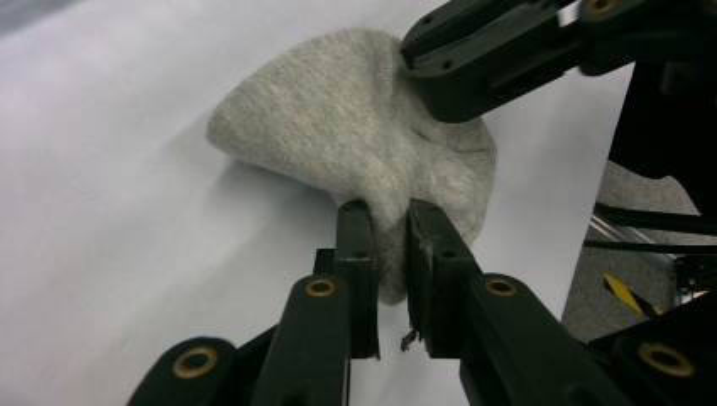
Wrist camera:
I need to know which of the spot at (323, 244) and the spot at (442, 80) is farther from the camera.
The spot at (323, 244).
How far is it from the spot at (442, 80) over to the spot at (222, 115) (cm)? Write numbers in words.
Six centimetres.
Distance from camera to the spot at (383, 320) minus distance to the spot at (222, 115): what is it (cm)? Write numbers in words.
Three centimetres.
